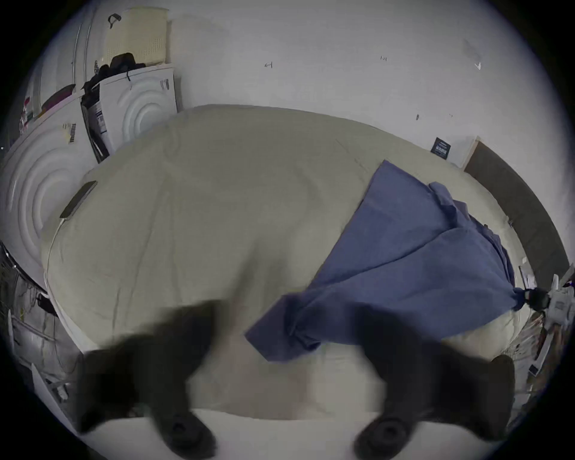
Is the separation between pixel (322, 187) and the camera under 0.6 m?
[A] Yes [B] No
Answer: A
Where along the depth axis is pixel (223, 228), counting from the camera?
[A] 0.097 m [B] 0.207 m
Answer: B
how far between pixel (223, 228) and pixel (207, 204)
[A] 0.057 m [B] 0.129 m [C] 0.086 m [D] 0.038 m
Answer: A
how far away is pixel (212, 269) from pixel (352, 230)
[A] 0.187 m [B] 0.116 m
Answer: A
